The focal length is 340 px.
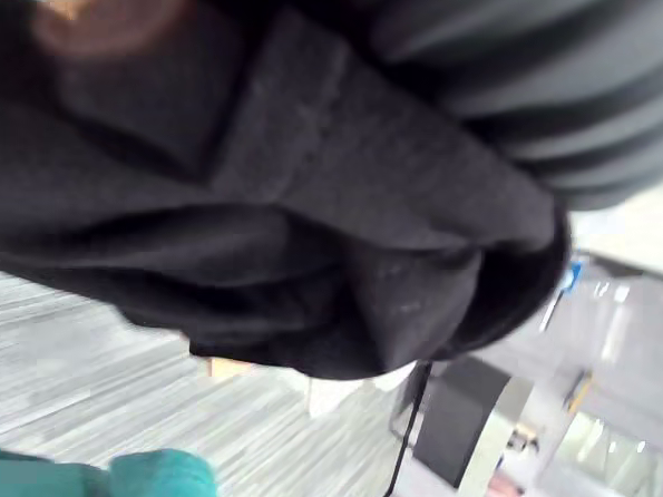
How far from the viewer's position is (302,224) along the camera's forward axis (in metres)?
0.063

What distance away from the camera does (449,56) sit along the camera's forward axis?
0.162ft

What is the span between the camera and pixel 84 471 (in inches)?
2.61

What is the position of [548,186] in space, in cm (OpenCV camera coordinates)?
(4.2, -1.2, 6.4)

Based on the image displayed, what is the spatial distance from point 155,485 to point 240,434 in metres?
1.314

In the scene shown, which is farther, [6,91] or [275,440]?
[275,440]

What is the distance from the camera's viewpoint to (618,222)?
1.277 ft

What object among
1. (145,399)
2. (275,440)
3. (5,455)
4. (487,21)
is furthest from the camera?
(275,440)

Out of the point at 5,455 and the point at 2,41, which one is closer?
the point at 2,41

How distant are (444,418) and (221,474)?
4.122 feet

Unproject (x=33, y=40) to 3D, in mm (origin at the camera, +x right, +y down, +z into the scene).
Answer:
(-38, -26, 46)

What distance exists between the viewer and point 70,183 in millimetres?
52

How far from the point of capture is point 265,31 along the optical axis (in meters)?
0.046

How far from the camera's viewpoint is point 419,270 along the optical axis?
0.064 metres

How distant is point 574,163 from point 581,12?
0.084ft

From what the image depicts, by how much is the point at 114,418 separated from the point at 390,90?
3.316 ft

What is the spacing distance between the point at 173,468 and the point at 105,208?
0.050 meters

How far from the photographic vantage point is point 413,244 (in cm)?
6.1

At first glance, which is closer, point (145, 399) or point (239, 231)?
point (239, 231)

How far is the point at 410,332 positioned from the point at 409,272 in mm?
14

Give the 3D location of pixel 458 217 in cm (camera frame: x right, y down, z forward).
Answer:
(2.2, -0.5, 5.8)

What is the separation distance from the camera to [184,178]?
0.172 feet

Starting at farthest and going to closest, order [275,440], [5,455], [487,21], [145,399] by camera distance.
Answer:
[275,440], [145,399], [5,455], [487,21]
